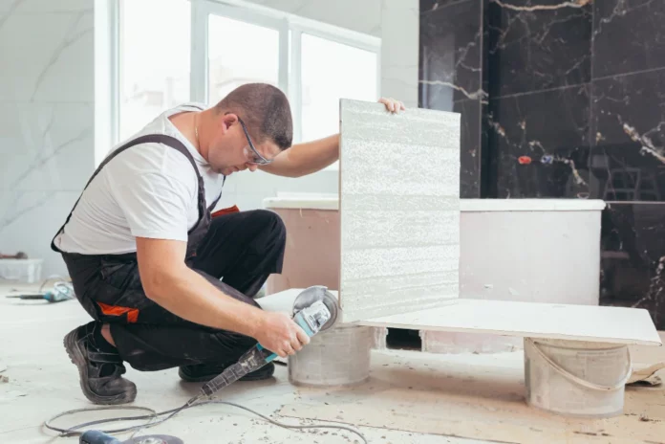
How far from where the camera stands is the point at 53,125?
14.0 ft

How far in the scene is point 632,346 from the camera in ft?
7.96

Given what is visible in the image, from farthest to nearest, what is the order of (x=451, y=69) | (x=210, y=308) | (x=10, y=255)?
(x=10, y=255)
(x=451, y=69)
(x=210, y=308)

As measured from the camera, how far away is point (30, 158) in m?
4.30

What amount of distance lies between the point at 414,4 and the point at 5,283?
300 cm

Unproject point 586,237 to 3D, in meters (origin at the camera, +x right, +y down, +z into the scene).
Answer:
(1.03, 0.06, 2.61)

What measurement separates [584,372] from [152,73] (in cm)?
383

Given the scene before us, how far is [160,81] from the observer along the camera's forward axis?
459 centimetres

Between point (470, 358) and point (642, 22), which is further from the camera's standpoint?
point (642, 22)

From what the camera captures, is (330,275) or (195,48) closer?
(330,275)

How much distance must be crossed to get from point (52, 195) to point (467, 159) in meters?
2.75

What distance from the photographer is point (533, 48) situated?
3225 millimetres

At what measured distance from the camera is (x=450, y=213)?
6.43ft

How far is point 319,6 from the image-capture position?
4.26 metres

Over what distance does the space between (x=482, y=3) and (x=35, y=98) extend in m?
2.94

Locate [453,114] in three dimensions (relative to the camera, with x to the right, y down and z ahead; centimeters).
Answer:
(37, -33, 195)

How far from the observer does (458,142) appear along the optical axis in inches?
76.6

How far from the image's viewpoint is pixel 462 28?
3.32 metres

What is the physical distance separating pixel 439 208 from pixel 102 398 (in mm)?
1097

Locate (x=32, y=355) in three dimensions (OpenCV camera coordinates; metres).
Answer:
(-1.05, 0.46, 2.23)

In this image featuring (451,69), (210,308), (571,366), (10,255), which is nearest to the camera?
(210,308)

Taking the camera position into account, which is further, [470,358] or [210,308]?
[470,358]

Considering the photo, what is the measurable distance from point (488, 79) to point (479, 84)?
0.09m
